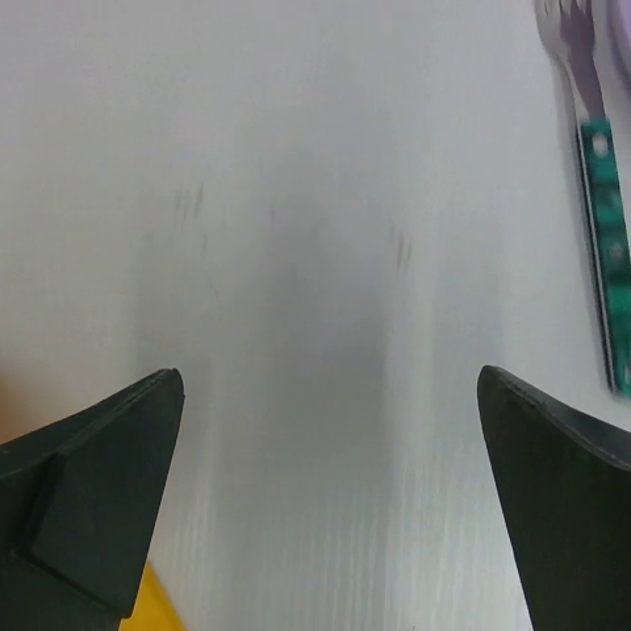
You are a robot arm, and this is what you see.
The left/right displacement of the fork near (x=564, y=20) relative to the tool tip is 0.104 metres to the right.
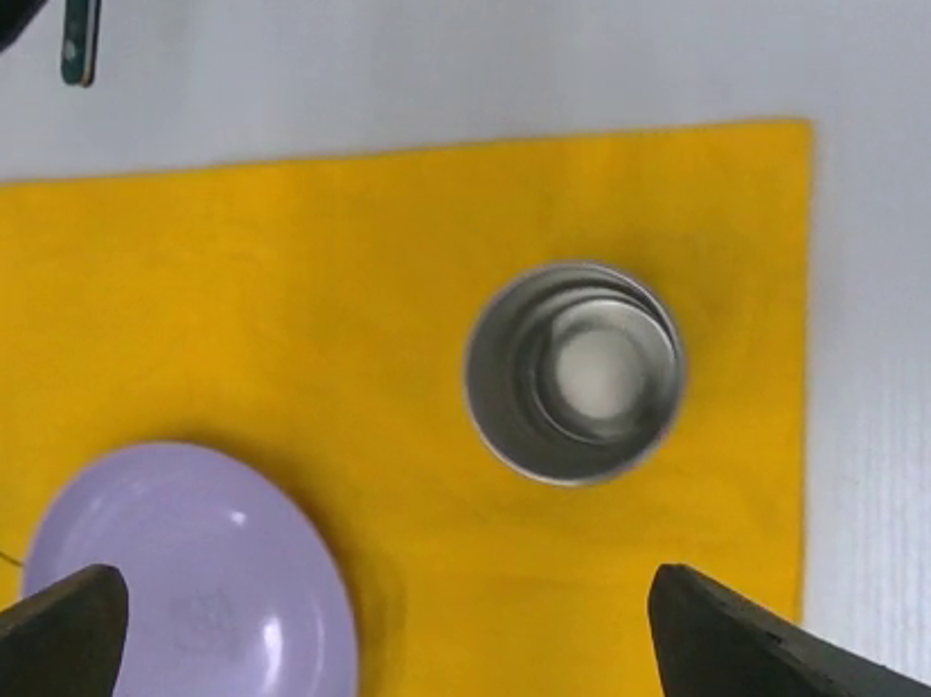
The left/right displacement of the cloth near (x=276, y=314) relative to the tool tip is 0.060 metres to the left.
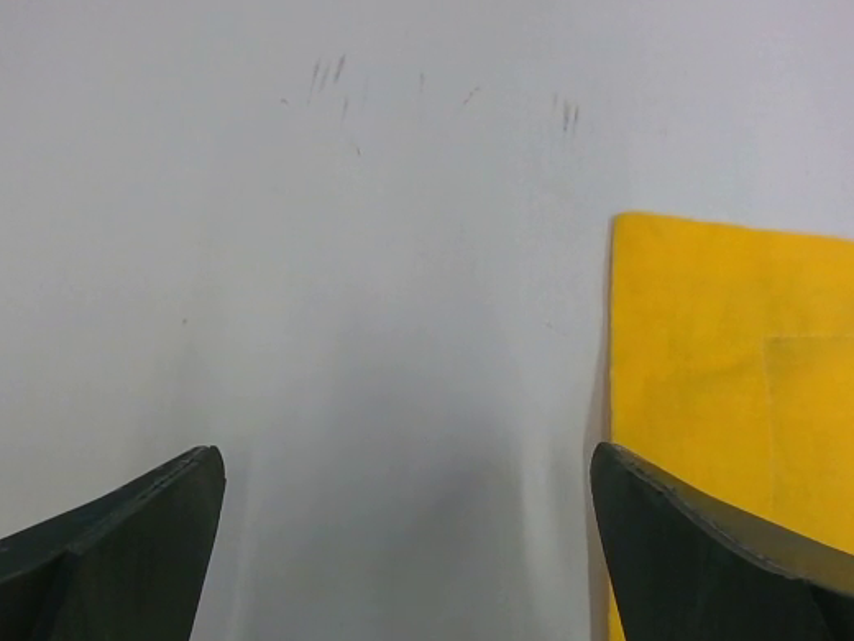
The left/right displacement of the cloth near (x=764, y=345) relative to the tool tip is 0.111 metres to the right.
